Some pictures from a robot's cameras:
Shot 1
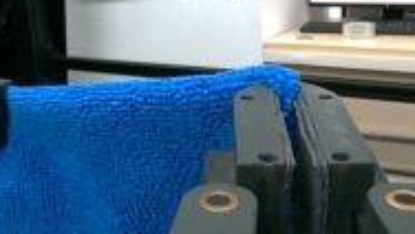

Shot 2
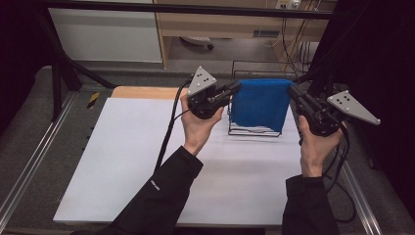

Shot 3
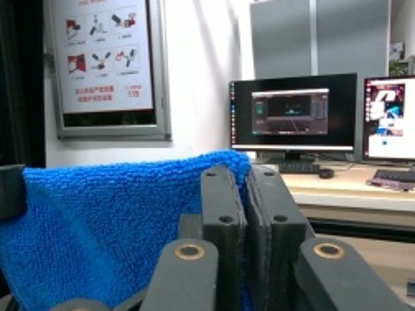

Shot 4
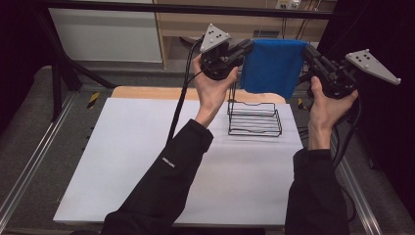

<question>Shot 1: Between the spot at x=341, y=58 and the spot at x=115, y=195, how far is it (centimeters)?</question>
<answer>129 cm</answer>
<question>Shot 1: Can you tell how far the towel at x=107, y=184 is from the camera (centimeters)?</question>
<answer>17 cm</answer>
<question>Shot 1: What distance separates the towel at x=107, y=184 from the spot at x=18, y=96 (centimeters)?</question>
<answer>5 cm</answer>
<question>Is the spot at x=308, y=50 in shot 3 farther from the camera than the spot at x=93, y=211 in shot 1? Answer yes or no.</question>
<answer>yes</answer>
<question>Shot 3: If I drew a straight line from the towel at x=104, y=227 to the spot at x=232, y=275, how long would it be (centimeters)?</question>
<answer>10 cm</answer>
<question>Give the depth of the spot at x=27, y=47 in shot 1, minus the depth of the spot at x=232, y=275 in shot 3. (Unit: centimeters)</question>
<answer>153 cm</answer>
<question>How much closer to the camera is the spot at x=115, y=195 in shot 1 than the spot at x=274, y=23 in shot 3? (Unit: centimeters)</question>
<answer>172 cm</answer>
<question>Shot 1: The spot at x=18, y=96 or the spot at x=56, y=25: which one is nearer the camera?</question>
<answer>the spot at x=18, y=96</answer>
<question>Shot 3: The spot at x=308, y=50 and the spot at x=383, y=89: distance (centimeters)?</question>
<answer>47 cm</answer>
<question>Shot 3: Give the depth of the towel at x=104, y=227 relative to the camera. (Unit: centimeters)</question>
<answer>16 cm</answer>
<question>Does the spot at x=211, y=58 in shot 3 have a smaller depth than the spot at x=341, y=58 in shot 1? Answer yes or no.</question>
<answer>no</answer>
